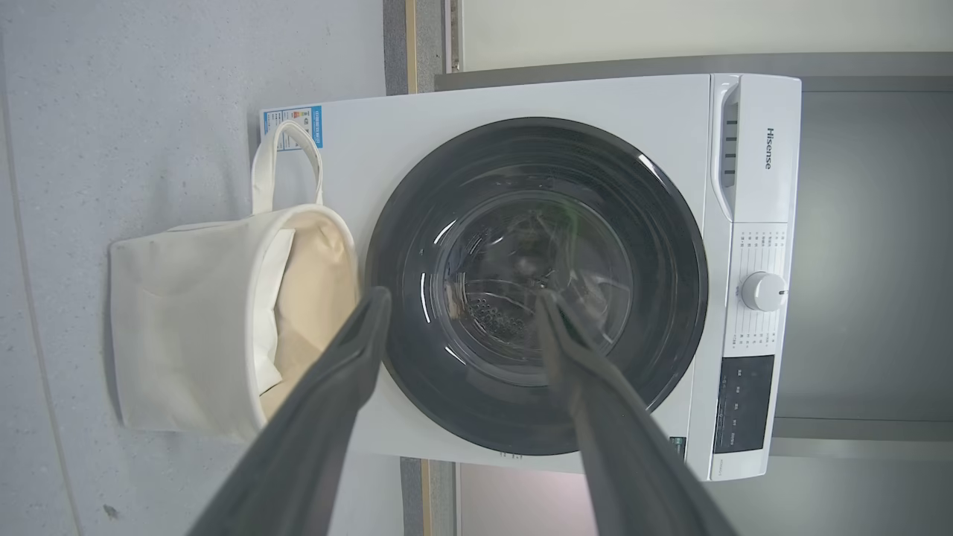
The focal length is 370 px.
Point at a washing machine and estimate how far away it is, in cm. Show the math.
Location: (597, 190)
Edge pixels: (530, 85), (530, 468)
Apparent size = 468 - 85 = 383 px
Physical size ≈ 59.0 cm
Depth = focal length * physical size / apparent size = 370 * 59.0 / 383 = 57.0 cm
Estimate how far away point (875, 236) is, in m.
1.247
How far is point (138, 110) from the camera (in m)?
0.443
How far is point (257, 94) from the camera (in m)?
0.650
